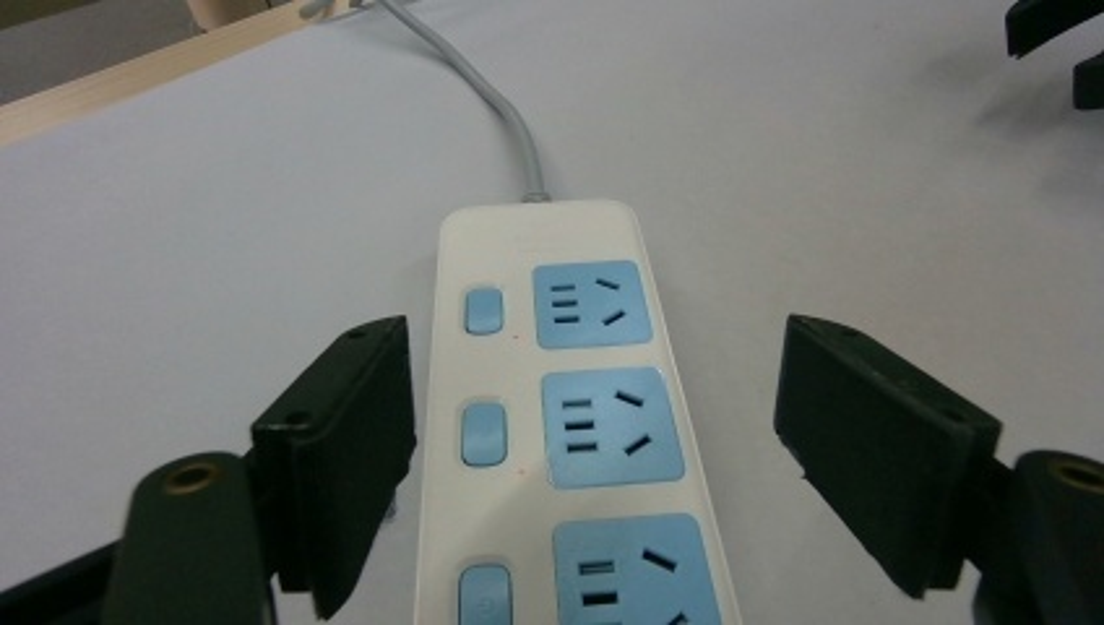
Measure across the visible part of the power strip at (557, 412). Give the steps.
Real size ≈ 7.0 cm
Edge pixels: (428, 412), (686, 412)
Apparent size = 686 − 428 = 258 px
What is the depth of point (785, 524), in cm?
16.3
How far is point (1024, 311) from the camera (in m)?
0.21
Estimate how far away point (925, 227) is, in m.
0.24
